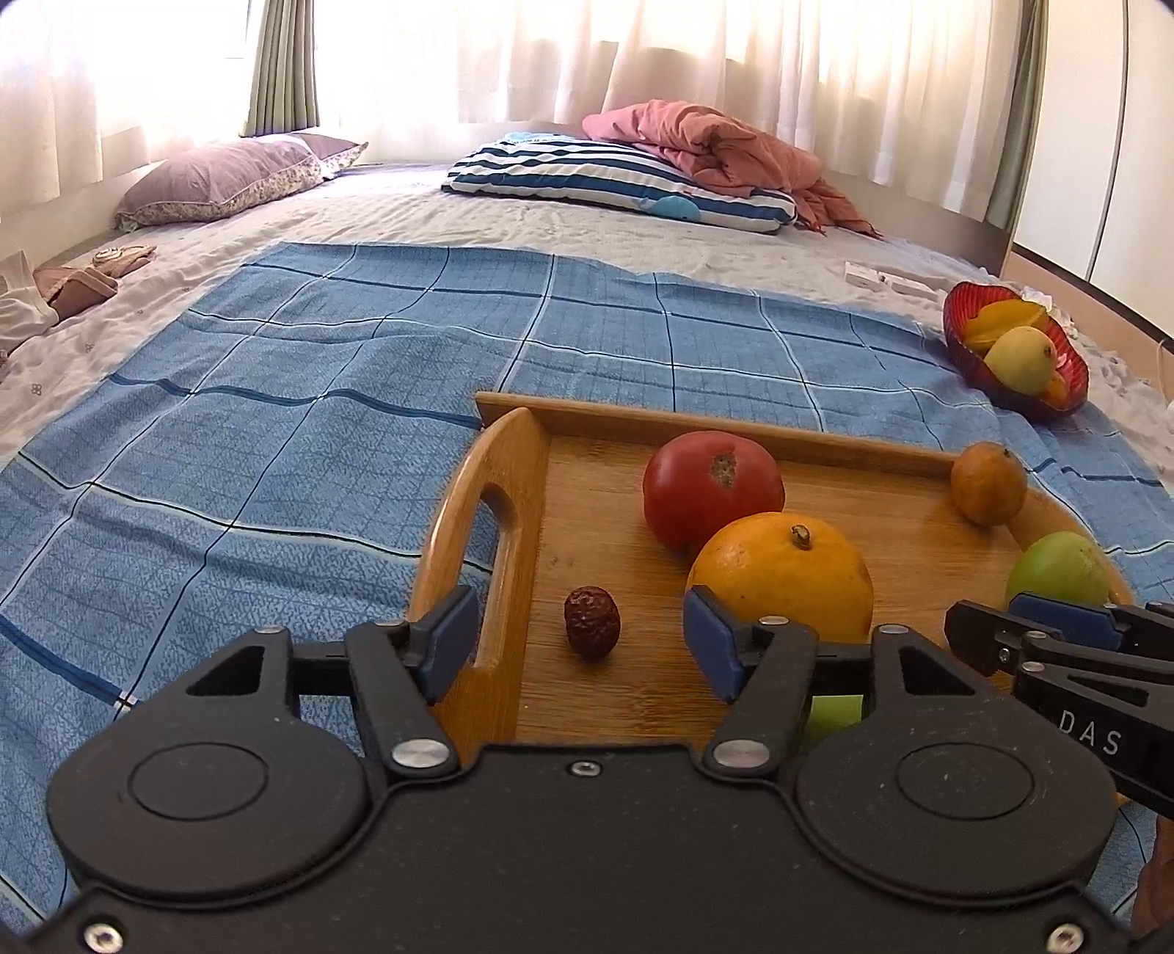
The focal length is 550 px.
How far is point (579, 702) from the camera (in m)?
0.170
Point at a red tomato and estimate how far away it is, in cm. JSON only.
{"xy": [714, 490], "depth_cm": 21.2}
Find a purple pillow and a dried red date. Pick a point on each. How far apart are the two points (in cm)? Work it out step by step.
Purple pillow: pixel (221, 180), depth ≈ 82.0 cm
Dried red date: pixel (591, 621), depth ≈ 17.9 cm
Difference in the image plane ≈ 96.7 cm
Depth difference = 82.0 - 17.9 = 64.1 cm
Total distance = sqrt(difference in the image plane^2 + depth difference^2) = sqrt(96.7^2 + 64.1^2) = 116.0 cm
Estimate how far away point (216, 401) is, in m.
0.288
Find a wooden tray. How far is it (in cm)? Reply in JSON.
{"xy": [507, 470], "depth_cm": 23.4}
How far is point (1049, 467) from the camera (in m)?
0.337
